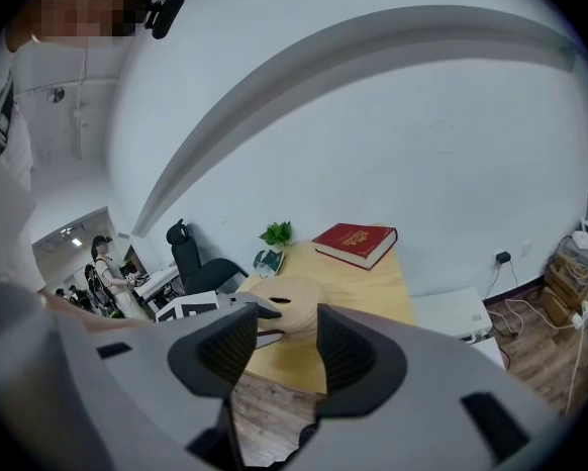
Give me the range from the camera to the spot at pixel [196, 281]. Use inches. 35.4
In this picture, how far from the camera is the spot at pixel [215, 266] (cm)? 103.8
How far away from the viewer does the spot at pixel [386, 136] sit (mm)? 484
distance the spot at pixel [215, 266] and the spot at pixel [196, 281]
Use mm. 180
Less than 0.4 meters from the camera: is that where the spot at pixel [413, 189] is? No.
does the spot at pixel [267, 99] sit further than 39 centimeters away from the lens Yes.
